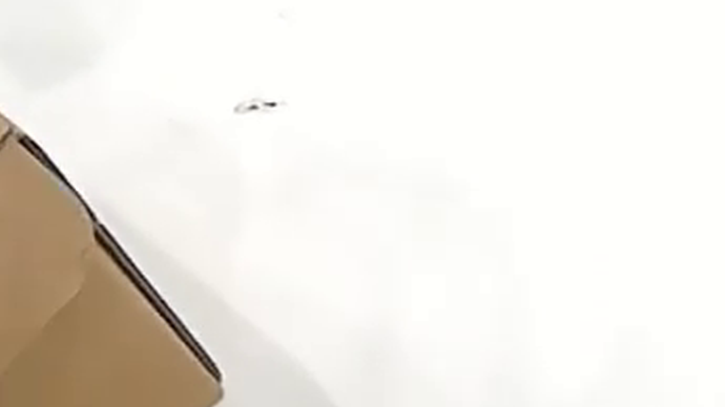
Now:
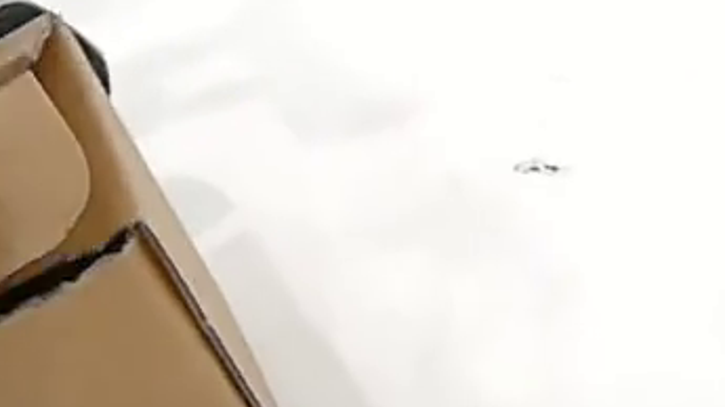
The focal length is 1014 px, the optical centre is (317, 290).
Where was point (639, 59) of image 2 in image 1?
out of view
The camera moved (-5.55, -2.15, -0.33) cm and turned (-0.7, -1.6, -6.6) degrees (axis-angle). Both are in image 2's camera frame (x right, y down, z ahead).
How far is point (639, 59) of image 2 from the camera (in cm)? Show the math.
In image 1: out of view, so can't triangulate
Depth by eye ≈ 24.7 cm
